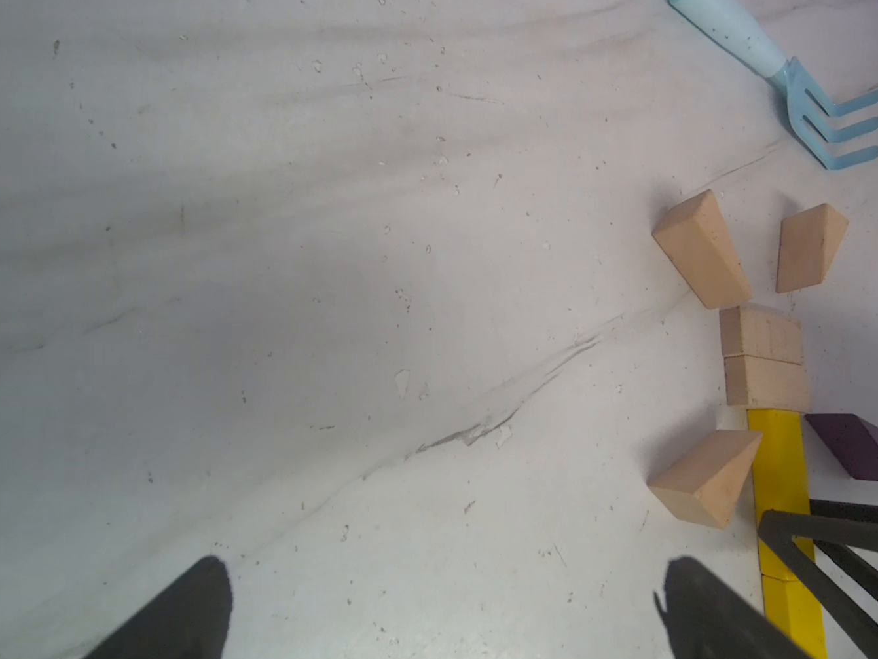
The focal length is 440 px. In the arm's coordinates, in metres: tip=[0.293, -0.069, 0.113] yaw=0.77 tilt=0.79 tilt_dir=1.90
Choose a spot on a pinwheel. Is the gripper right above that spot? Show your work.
Pinwheel: pixel (765, 361)
Going straight down, the gripper lands at: (360, 517)
Error right in the image ~ 0.245 m
Error up in the image ~ 0.073 m
Image right, in the arm's axes = (cos(yaw), sin(yaw)) = (cos(0.77), sin(0.77)) = (0.718, 0.696)
Image up, in the arm's axes = (-sin(yaw), cos(yaw)) = (-0.696, 0.718)
Move = error right * image right + error up * image up = 0.245 * (0.718, 0.696) + 0.073 * (-0.696, 0.718) = (0.125, 0.223) m
Goal = tip + move = (0.293, -0.069) + (0.125, 0.223) = (0.418, 0.154) m
Distance to move = sqrt(0.125**2 + 0.223**2) = 0.256 m
Lined up (within 0.02 m)? 0.256 >= 0.02, so no
